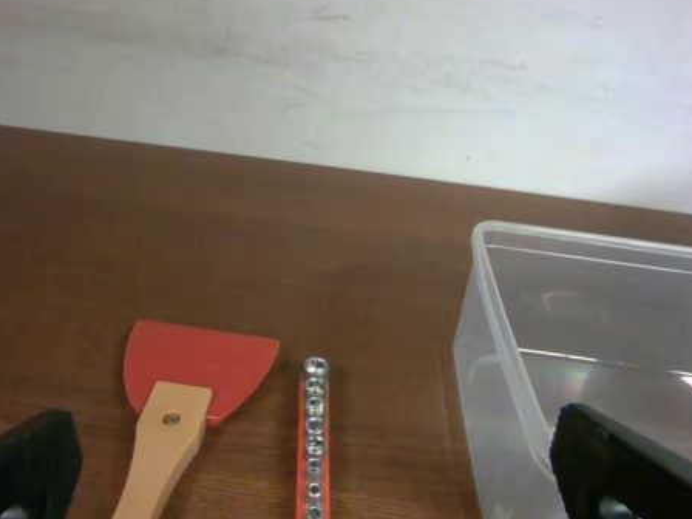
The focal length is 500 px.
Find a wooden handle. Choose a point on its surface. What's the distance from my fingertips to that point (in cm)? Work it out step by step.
Where the fingertips would meet: pixel (314, 433), depth ~ 9.5 cm
Wooden handle: pixel (175, 410), depth ~ 27.7 cm
Forward = object depth - fingertip depth = 27.7 - 9.5 = 18.2 cm
Right of the fingertips ~ -7.9 cm
Down from the fingertips ~ 5.1 cm
Total distance = sqrt(forward**2 + right**2 + down**2) = sqrt(18.2**2 + (-7.9)**2 + 5.1**2) = 20.5 cm
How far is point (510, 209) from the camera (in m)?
0.581
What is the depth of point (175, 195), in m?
0.519
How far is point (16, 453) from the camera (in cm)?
7.6
